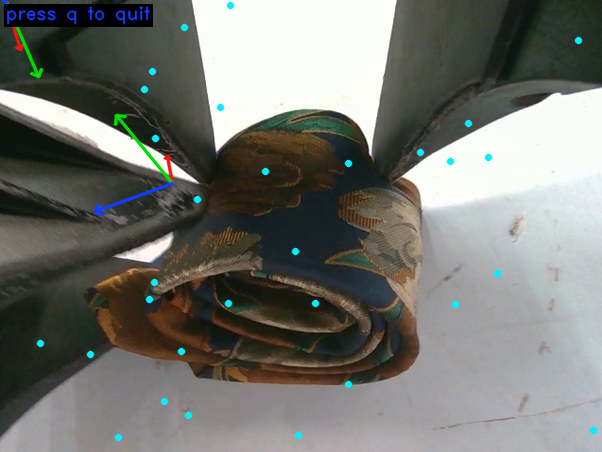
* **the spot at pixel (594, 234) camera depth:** 15 centimetres
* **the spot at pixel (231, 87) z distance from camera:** 22 centimetres
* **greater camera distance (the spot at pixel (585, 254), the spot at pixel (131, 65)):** the spot at pixel (585, 254)
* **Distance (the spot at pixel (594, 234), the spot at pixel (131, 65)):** 16 centimetres
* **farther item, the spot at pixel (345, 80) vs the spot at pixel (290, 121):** the spot at pixel (345, 80)
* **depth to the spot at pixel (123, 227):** 11 centimetres
